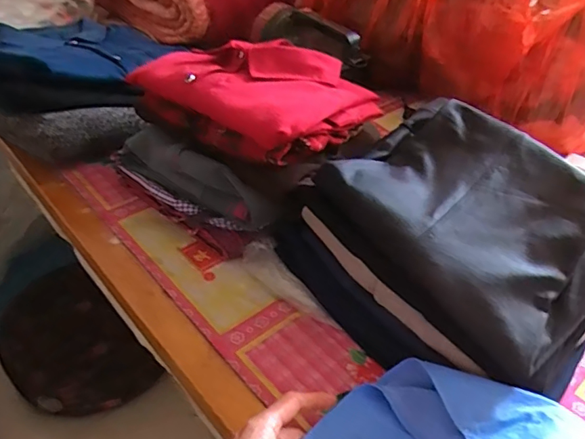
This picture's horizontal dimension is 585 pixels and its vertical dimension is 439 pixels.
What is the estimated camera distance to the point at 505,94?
0.788m

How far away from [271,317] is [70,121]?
0.380 m

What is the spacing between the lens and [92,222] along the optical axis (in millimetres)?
656

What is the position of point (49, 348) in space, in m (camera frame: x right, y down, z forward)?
(-0.510, 0.271, 1.084)

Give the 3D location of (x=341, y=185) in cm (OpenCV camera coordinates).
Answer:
(4.9, -3.4, 50.1)

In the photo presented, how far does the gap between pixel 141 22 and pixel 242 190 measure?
733mm

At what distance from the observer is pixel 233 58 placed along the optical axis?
65.2 cm

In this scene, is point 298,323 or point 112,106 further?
point 112,106

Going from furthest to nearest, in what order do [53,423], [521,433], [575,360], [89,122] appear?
[53,423] > [89,122] > [575,360] > [521,433]

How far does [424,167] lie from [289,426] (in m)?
0.296

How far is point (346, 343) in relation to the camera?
55.1 centimetres

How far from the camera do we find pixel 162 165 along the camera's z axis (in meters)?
0.659

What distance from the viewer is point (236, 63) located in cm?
64.4

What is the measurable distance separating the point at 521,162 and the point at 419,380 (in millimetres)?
248

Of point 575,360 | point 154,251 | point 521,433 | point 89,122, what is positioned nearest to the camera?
point 521,433

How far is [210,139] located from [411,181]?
237 mm

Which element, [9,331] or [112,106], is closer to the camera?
[112,106]

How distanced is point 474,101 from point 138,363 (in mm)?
851

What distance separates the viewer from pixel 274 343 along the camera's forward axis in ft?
1.763

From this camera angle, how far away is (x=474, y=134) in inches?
21.70

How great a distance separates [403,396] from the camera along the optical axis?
1.545 ft

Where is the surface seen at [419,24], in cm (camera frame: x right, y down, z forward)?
(23.5, -36.0, 92.8)
